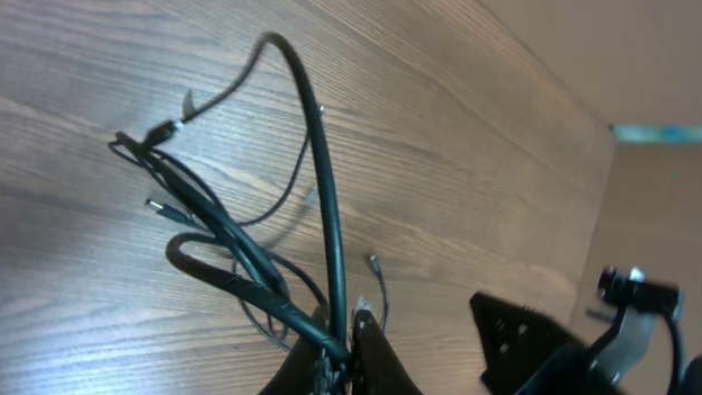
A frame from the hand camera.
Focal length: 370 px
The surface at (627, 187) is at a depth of 885 mm.
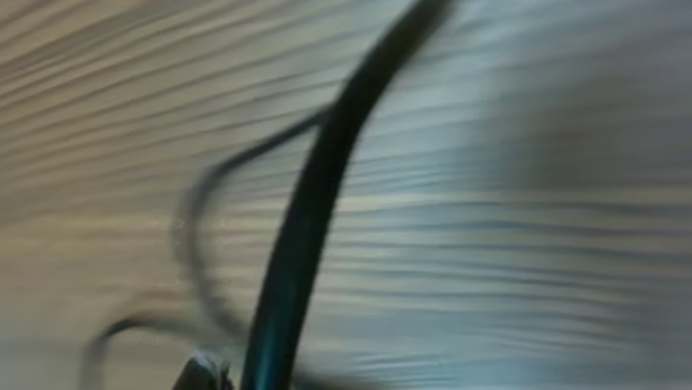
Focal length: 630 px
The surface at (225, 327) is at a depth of 309 mm.
